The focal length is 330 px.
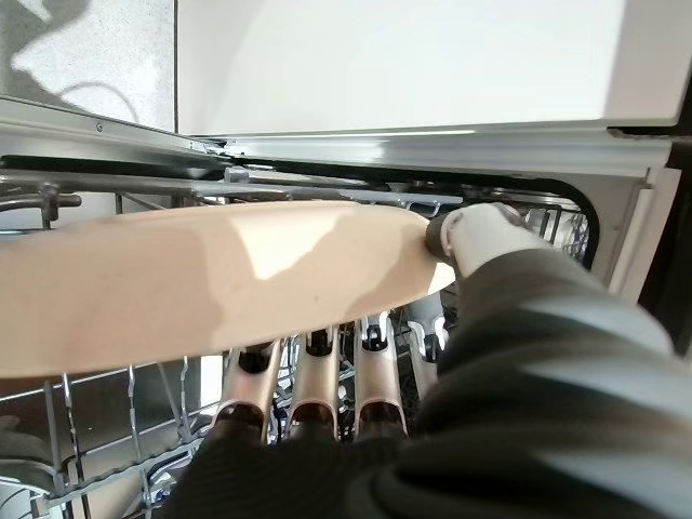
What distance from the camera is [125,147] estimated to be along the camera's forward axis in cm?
35.0

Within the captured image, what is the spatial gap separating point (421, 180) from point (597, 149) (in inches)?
4.98

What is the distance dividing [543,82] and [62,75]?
70.7cm

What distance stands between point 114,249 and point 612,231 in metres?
0.248

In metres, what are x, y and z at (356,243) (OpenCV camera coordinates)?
(0.004, -0.006, 0.101)

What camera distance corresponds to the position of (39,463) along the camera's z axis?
0.205m

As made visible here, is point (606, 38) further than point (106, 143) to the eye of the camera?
No

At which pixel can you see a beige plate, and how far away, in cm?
[216, 281], 8.9 cm

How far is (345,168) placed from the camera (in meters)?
0.347

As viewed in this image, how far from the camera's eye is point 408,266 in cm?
10.5

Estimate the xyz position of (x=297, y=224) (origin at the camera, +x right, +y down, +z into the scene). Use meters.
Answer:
(-0.013, -0.012, 0.097)

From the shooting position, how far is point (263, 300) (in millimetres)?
93

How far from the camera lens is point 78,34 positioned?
54.0 cm

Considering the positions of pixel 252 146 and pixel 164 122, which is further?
pixel 164 122

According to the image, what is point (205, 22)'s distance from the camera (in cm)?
47.5

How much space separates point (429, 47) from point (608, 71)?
10.8 centimetres

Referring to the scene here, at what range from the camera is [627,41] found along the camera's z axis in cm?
14.8

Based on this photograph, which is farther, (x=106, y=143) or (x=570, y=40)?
(x=106, y=143)
